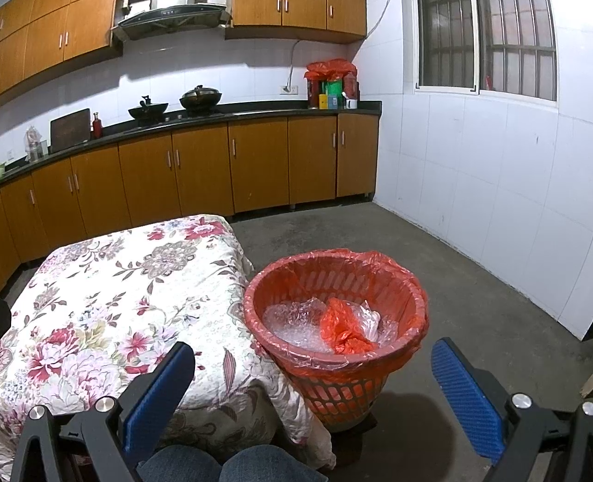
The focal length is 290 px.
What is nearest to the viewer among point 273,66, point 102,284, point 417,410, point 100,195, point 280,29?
point 102,284

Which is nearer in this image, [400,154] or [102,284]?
[102,284]

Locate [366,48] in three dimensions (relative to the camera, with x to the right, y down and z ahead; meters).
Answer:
(0.564, -1.662, 1.981)

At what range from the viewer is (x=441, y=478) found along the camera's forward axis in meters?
0.471

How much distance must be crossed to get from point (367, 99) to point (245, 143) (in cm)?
113.3

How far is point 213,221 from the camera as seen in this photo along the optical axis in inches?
28.78

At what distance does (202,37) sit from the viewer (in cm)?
184.5

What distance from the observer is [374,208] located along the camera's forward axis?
227.6 centimetres

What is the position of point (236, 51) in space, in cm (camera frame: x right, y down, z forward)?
(-52.9, -160.9, 200.0)

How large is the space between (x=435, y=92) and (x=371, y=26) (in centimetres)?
94.0

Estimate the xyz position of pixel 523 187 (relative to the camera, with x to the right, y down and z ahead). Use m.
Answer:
(1.103, -0.289, 1.057)

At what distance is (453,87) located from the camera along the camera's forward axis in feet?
4.558

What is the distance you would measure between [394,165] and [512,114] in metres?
1.063

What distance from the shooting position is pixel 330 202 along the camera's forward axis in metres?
2.374

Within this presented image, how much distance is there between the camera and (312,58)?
87.42 inches

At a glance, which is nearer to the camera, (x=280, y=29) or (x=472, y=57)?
(x=472, y=57)

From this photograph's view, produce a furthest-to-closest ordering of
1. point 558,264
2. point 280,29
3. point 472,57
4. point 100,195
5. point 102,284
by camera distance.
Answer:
point 280,29
point 100,195
point 472,57
point 558,264
point 102,284

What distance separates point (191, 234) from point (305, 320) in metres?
0.348

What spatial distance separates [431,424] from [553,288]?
95.0 centimetres

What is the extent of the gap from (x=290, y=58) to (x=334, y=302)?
2404 mm

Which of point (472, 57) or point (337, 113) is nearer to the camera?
point (472, 57)

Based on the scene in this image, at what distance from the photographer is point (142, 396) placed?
7.0cm

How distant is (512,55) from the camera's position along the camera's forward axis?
40.06 inches
